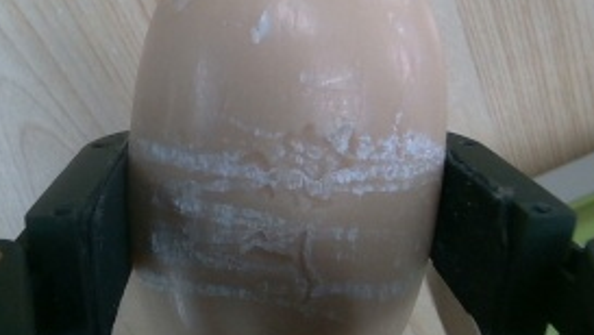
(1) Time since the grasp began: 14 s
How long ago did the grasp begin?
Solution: The grasp began 14 seconds ago.
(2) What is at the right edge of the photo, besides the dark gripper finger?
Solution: Part of a green object with a pale edge is visible there.
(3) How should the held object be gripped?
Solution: Grip it gently but firmly on both sides, since its smooth surface could slip or be marked.
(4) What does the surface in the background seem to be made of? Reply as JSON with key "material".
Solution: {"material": "wood or wood-look laminate"}
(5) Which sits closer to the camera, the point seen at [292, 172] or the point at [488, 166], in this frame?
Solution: The point seen at [292, 172]
